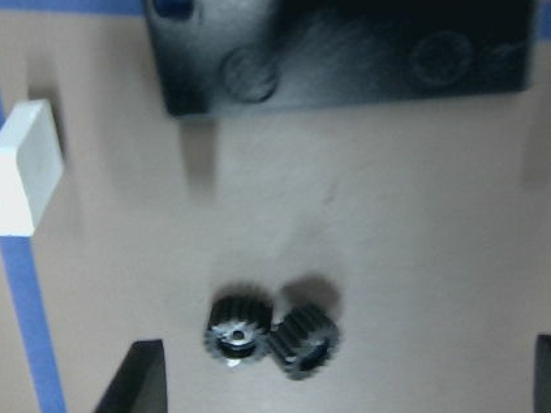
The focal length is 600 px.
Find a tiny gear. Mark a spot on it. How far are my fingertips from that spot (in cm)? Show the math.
Where the fingertips would meet: pixel (346, 350), depth: about 16.0 cm
Tiny gear: pixel (302, 340), depth: about 18.4 cm
Forward = object depth - fingertip depth = 18.4 - 16.0 = 2.4 cm
Right of the fingertips: about -1.1 cm
Down from the fingertips: about 0.5 cm
Total distance = sqrt(forward^2 + right^2 + down^2) = sqrt(2.4^2 + (-1.1)^2 + 0.5^2) = 2.7 cm
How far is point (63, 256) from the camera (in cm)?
18.8
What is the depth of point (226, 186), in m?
0.173
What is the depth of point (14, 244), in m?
0.186
